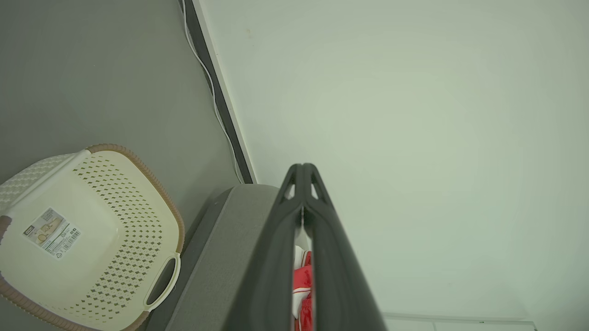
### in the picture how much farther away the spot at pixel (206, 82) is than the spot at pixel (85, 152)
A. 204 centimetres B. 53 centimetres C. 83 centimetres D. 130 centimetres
B

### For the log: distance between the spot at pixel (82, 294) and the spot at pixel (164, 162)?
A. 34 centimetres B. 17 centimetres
A

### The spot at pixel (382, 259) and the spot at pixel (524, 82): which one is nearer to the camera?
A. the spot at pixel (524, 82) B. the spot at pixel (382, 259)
A

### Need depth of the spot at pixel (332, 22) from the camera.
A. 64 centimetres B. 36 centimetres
A

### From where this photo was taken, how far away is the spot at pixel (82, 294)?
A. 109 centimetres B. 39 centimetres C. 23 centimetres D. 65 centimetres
B

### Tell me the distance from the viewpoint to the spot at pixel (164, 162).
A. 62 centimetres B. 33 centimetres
A

